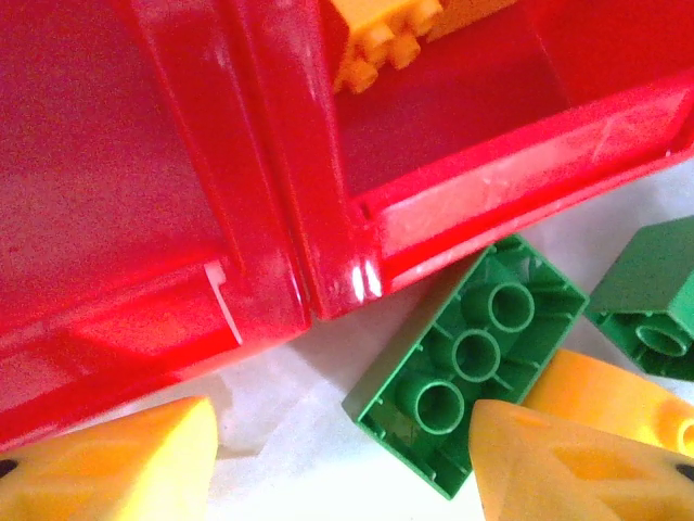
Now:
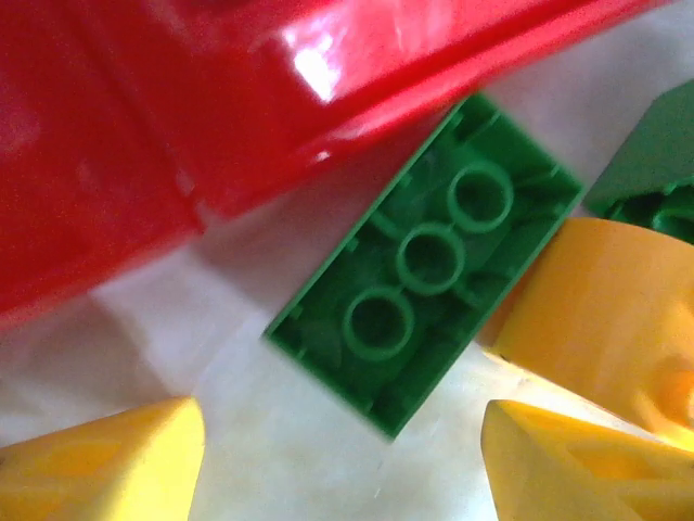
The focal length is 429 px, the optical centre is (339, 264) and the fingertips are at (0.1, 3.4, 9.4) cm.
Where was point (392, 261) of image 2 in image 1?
[447, 356]
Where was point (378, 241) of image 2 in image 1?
[436, 341]
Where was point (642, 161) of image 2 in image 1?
[628, 284]
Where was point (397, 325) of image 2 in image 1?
[451, 406]
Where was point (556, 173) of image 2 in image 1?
[568, 287]
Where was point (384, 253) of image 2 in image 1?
[440, 350]
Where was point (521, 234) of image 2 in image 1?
[542, 332]
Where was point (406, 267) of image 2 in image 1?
[457, 361]
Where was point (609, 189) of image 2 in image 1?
[603, 303]
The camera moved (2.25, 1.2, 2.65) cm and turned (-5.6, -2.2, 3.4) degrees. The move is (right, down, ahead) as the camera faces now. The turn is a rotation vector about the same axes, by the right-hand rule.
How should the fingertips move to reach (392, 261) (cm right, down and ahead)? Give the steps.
Match in image 1: (447, 356)
Lens distortion: small
Corrected for the turn = (447, 356) rotated by (5.6, 2.2, -3.4) degrees = (467, 307)
Parallax in x = 467 - 392 = 75 px
Pixels from centre = 467 - 339 = 128 px
Depth = (focal length * move right - pixels from centre * move ahead) / parallax = (429 * 2.25 - 128 * 2.65) / 75 = (965.25 - 339.2) / 75 = 626.05 / 75 = 8.3 cm
Right of the camera = (x - centre x) * depth / focal length = (392 - 339) * 8.3 / 429 = 1.0 cm
Down from the camera = (y - centre y) * depth / focal length = (261 - 264) * 8.3 / 429 = -0.1 cm
Offset = (right, down, depth) - fingertips = (1.0, -0.1, 8.3) - (0.1, 3.4, 9.4) = (0.9, -3.5, -1.1) cm
Between the fingers? no
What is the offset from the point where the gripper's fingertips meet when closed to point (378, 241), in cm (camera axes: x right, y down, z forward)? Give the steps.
Match in image 1: (436, 341)
Lens distortion: small
Corrected for the turn = (436, 341) rotated by (5.6, 2.2, -3.4) degrees = (455, 293)
Parallax in x = 455 - 378 = 77 px
Pixels from centre = 455 - 339 = 116 px
Depth = (focal length * move right - pixels from centre * move ahead) / parallax = (429 * 2.25 - 116 * 2.65) / 77 = (965.25 - 307.4) / 77 = 657.85 / 77 = 8.5 cm
Right of the camera = (x - centre x) * depth / focal length = (378 - 339) * 8.5 / 429 = 0.8 cm
Down from the camera = (y - centre y) * depth / focal length = (241 - 264) * 8.5 / 429 = -0.5 cm
Offset = (right, down, depth) - fingertips = (0.8, -0.5, 8.5) - (0.1, 3.4, 9.4) = (0.7, -3.9, -0.9) cm
Between the fingers? no
